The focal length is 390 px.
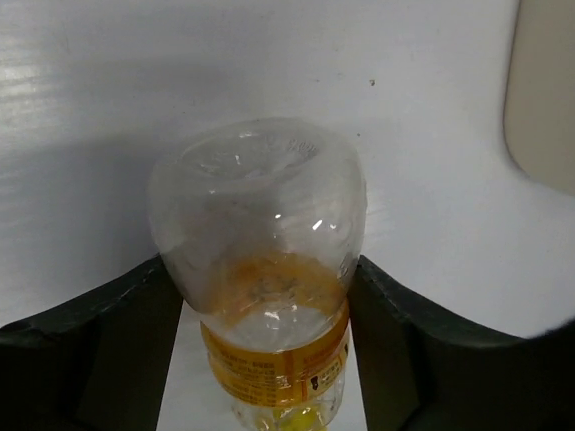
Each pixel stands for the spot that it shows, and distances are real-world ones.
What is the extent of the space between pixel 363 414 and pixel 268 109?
18.5cm

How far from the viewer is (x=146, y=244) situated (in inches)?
5.69

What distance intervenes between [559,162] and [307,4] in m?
0.140

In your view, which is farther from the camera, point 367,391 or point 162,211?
point 162,211

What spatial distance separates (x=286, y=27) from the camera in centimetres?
14.3

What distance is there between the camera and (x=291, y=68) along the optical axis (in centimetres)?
14.9

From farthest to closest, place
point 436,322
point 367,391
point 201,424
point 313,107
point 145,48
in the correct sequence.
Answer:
point 201,424 → point 313,107 → point 145,48 → point 367,391 → point 436,322

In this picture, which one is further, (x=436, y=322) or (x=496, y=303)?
(x=496, y=303)

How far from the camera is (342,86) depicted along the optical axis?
0.160 m

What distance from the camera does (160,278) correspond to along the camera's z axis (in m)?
0.114

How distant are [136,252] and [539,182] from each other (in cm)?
20.9

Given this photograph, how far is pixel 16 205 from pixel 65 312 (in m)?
0.060

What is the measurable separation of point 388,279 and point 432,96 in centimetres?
10.8

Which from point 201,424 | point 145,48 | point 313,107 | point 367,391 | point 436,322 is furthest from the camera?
point 201,424

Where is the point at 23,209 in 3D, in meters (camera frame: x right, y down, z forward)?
(-0.085, -0.002, 0.124)

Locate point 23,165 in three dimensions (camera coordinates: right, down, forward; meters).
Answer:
(-0.083, -0.016, 0.121)

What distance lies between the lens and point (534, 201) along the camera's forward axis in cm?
24.0

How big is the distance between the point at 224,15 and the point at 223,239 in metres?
0.077

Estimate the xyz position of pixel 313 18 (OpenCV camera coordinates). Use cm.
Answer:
(1.0, -7.4, 14.7)

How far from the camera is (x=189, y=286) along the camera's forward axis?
12.5 centimetres

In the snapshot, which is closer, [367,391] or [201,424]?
[367,391]

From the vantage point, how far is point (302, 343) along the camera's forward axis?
11.5cm

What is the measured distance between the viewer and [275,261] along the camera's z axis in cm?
11.6
